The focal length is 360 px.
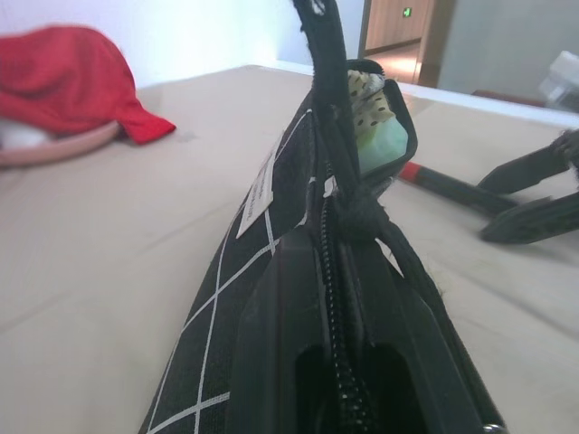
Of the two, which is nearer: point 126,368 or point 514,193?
point 126,368

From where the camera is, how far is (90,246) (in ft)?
0.84

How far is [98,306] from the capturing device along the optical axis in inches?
8.21

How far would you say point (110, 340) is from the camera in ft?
0.61

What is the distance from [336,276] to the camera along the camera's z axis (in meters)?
0.07

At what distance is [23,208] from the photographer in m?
0.30

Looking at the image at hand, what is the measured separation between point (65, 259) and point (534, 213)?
0.32m

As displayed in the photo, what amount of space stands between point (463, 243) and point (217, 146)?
0.28m

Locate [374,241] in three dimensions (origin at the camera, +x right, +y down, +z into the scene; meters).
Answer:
(0.017, 0.005, 0.074)

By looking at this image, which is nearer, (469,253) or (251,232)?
(251,232)

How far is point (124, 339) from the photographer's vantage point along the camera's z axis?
0.615ft

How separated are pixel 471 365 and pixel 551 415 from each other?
134 millimetres

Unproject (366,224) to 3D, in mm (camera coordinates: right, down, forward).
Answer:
(16, 2, 75)

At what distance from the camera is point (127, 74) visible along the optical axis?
0.45 meters

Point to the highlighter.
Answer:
(380, 144)

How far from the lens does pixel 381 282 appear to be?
0.07 m

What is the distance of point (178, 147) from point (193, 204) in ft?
0.45

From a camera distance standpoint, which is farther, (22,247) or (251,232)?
(22,247)
